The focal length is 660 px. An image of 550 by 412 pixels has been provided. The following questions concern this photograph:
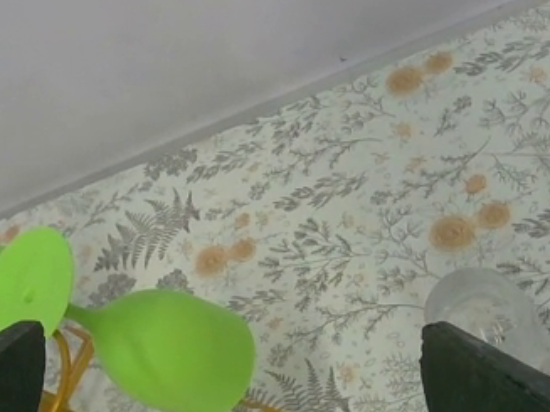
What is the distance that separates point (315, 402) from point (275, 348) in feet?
0.235

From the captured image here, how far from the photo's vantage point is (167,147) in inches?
33.86

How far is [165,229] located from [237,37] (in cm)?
23.7

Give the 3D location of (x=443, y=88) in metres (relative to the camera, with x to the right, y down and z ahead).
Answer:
(0.176, -0.123, 0.717)

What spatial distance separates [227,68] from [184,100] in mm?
75

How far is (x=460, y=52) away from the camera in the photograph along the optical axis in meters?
0.730

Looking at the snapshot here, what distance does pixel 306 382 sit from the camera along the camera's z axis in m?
0.614

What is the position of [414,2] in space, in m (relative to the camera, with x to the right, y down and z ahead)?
(0.150, -0.220, 0.741)

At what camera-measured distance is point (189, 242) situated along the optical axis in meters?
0.763

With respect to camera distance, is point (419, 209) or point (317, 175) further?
point (317, 175)

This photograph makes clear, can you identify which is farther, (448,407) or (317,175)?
(317,175)

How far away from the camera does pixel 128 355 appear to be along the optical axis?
15.01 inches

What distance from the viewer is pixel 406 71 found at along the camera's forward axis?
750mm

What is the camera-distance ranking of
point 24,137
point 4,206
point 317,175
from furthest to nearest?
point 4,206 > point 24,137 > point 317,175

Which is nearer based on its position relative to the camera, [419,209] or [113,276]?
[419,209]

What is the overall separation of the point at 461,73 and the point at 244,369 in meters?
0.432

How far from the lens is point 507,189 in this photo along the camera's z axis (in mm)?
627

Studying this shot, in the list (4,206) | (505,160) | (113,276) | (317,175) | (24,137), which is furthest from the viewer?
(4,206)

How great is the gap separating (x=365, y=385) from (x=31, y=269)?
348mm

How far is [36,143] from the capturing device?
33.80 inches

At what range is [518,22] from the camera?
0.718 metres

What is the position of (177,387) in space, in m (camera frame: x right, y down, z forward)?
(-0.060, 0.111, 0.394)

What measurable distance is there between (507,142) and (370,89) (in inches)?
6.78
